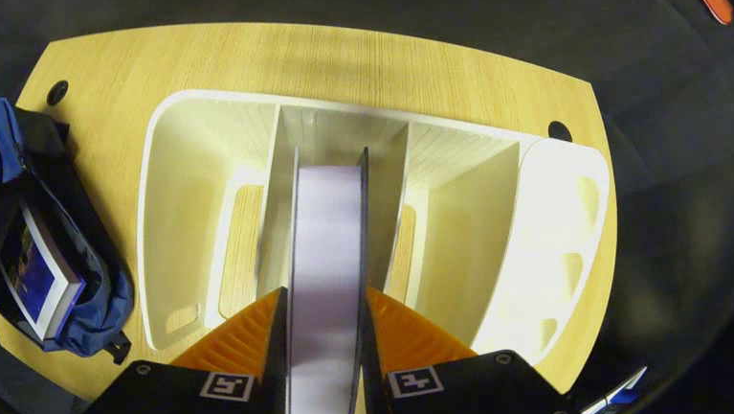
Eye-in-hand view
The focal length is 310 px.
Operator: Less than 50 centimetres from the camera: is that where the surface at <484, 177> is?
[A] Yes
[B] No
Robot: A
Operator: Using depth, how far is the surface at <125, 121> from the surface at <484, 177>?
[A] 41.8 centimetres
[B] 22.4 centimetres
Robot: A
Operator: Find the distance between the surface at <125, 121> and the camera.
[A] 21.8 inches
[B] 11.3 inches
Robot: B
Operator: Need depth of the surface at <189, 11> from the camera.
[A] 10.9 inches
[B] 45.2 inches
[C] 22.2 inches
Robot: A
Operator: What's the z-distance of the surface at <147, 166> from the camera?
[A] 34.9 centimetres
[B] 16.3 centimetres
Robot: B
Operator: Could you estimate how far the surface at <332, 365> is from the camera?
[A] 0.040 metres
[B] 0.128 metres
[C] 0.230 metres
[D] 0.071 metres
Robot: B
